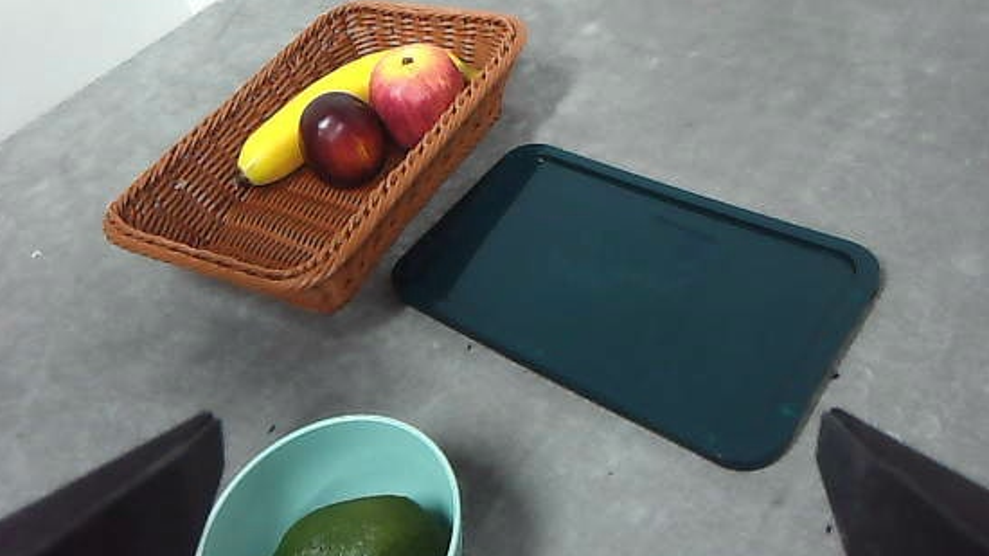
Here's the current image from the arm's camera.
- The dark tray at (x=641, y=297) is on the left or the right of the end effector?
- Right
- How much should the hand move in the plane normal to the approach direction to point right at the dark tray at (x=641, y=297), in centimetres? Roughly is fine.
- Right: 7 centimetres, down: 13 centimetres
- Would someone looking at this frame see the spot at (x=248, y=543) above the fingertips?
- No
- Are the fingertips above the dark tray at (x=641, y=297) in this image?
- No
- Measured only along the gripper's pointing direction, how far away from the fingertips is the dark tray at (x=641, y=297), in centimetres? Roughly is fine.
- Around 33 centimetres
